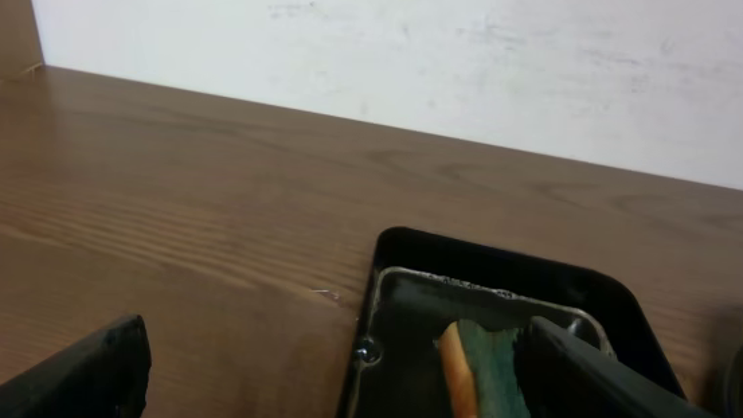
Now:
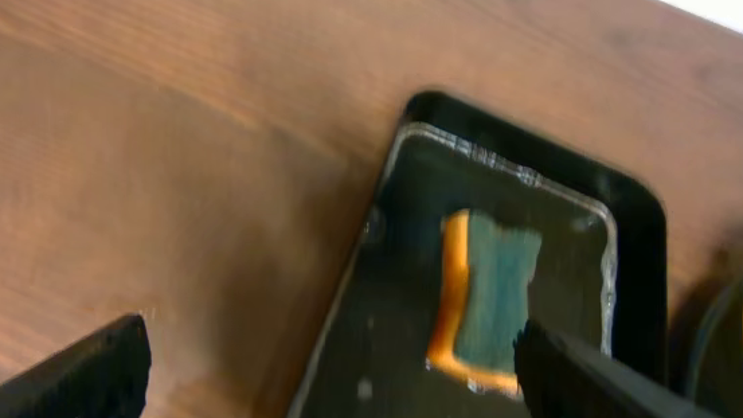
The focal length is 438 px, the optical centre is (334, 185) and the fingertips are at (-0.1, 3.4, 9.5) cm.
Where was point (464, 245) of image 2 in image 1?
[460, 351]
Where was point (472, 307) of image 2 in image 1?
[484, 405]
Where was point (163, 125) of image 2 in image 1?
[161, 293]
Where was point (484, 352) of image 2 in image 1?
out of view
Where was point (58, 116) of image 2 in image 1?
[64, 296]
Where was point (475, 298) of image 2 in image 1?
[484, 395]
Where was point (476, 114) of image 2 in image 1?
[438, 243]
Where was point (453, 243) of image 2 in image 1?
[449, 353]
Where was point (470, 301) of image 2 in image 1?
[481, 401]
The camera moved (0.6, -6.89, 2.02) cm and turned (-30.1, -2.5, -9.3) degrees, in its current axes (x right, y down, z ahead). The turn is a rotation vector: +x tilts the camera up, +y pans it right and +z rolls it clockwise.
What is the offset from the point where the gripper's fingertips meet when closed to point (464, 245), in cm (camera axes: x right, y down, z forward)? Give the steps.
Match in image 1: (460, 351)
Lens distortion: small
With the camera's turn undone = (460, 351) rotated by (30.1, 2.5, 9.3) degrees = (464, 133)
Parallax in y = 133 − 245 = -112 px
Pixels from centre = 133 − 185 = -52 px
Depth = (focal length × move down − pixels from centre × move ahead) ÷ parallax = (438 × (-6.89) − (-52) × 2.02) ÷ (-112) = (-3017.82 − (-105.04)) ÷ (-112) = -2912.78 ÷ (-112) = 26.0 cm
Right of the camera = (x − centre x) × depth ÷ focal length = (464 − 334) × 26.0 ÷ 438 = 7.7 cm
Down from the camera = (y − centre y) × depth ÷ focal length = (245 − 185) × 26.0 ÷ 438 = 3.6 cm
From the fingertips = (right, down, depth) − fingertips = (7.7, 3.6, 26.0) − (-0.1, 3.4, 9.5) = (7.8, 0.2, 16.5) cm
If I closed now, would that point be between the fingertips? no
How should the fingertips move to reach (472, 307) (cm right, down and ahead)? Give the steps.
Match in image 1: (484, 405)
Lens distortion: small
With the camera's turn undone = (484, 405) rotated by (30.1, 2.5, 9.3) degrees = (471, 181)
Parallax in y = 181 − 307 = -126 px
Pixels from centre = 181 − 185 = -4 px
Depth = (focal length × move down − pixels from centre × move ahead) ÷ parallax = (438 × (-6.89) − (-4) × 2.02) ÷ (-126) = (-3017.82 − (-8.08)) ÷ (-126) = -3009.74 ÷ (-126) = 23.9 cm
Right of the camera = (x − centre x) × depth ÷ focal length = (472 − 334) × 23.9 ÷ 438 = 7.5 cm
Down from the camera = (y − centre y) × depth ÷ focal length = (307 − 185) × 23.9 ÷ 438 = 6.7 cm
From the fingertips = (right, down, depth) − fingertips = (7.5, 6.7, 23.9) − (-0.1, 3.4, 9.5) = (7.6, 3.3, 14.4) cm
If I closed now, would that point be between the fingertips? no
